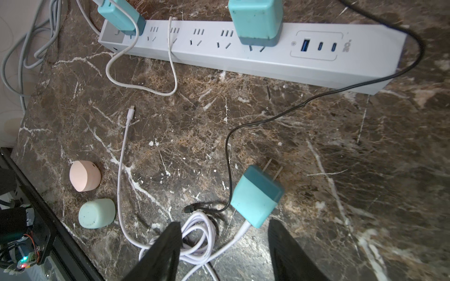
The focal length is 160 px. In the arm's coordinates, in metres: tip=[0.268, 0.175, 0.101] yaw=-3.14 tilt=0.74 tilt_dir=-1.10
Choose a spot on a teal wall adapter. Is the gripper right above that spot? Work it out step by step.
Teal wall adapter: at (256, 197)
Going straight down, the gripper lands at: (250, 207)
Error right in the picture ≈ 0.006 m
Error up in the picture ≈ 0.009 m
Picture right, in the arm's axes = (cos(yaw), sin(yaw)) = (cos(-3.14), sin(-3.14)) = (-1.000, -0.002)
Picture up, in the arm's axes = (-sin(yaw), cos(yaw)) = (0.002, -1.000)
Move = error right × picture right + error up × picture up = 0.006 × (-1.000, -0.002) + 0.009 × (0.002, -1.000) = (-0.006, -0.009) m
Target = tip + move = (0.268, 0.175) + (-0.006, -0.009) = (0.262, 0.166) m
Length of the move = √((-0.006)² + (-0.009)²) = 0.011 m
Lined up (within 0.02 m)? 0.011 < 0.02, so yes
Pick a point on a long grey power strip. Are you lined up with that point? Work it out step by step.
Long grey power strip: at (244, 53)
Going straight down, the gripper lands at: (250, 207)
Error right in the picture ≈ -0.003 m
Error up in the picture ≈ 0.152 m
Picture right, in the arm's axes = (cos(yaw), sin(yaw)) = (cos(-3.14), sin(-3.14)) = (-1.000, -0.002)
Picture up, in the arm's axes = (-sin(yaw), cos(yaw)) = (0.002, -1.000)
Move = error right × picture right + error up × picture up = -0.003 × (-1.000, -0.002) + 0.152 × (0.002, -1.000) = (0.003, -0.152) m
Target = tip + move = (0.268, 0.175) + (0.003, -0.152) = (0.271, 0.023) m
Length of the move = √(0.003² + (-0.152)²) = 0.152 m
Lined up (within 0.02 m)? 0.152 ≥ 0.02, so no
